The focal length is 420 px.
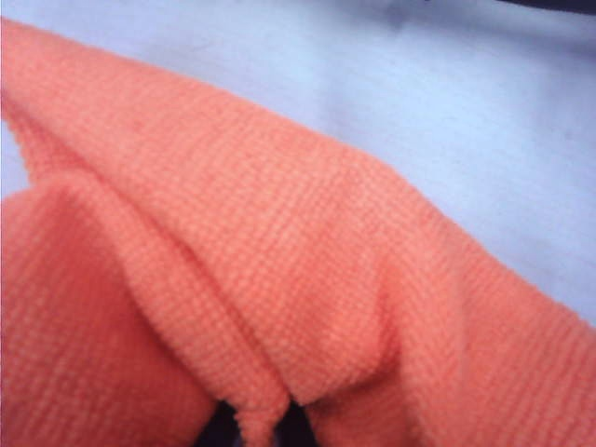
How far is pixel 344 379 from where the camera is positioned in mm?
75

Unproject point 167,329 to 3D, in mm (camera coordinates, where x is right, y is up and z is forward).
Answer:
(-23, -18, 73)

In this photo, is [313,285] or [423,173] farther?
[423,173]

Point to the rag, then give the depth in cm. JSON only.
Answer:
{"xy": [280, 262], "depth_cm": 7.4}

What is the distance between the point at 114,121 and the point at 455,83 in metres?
0.097

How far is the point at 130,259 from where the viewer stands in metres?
0.076

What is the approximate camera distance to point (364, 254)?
8.1 cm

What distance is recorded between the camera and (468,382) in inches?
2.99

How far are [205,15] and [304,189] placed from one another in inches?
2.93

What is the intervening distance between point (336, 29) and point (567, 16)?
0.077 metres

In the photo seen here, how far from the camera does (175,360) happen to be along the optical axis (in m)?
0.076

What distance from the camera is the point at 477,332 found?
0.269 feet

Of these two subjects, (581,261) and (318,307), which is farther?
(581,261)

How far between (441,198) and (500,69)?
0.046m

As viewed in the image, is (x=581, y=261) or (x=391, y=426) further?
(x=581, y=261)

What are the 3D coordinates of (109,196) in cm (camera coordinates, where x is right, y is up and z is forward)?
(-3.6, 0.5, 7.9)

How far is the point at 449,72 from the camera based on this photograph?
0.129 meters

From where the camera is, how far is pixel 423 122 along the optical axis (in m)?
0.125
